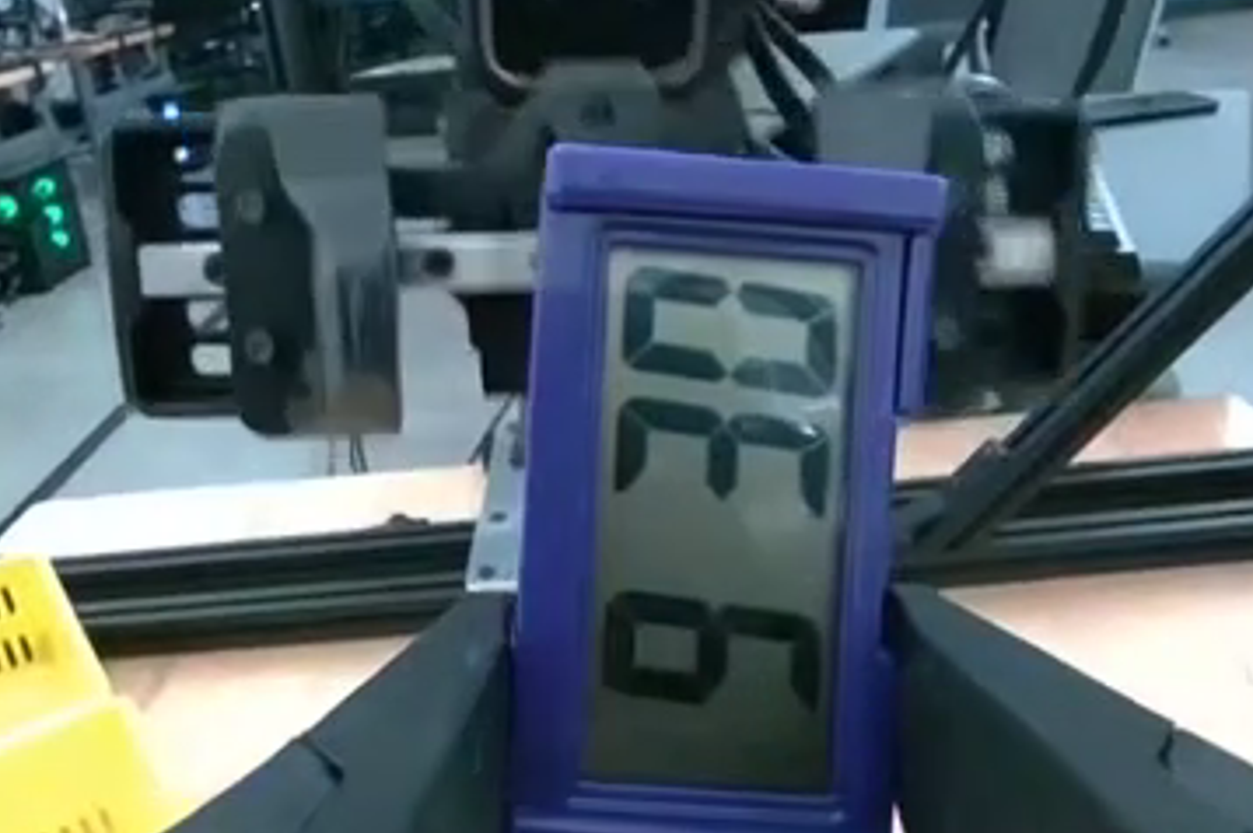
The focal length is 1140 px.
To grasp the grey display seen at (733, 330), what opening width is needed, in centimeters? 1.9 cm
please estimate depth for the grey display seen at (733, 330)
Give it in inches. 3.5 in
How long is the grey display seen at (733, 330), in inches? 1.7 in
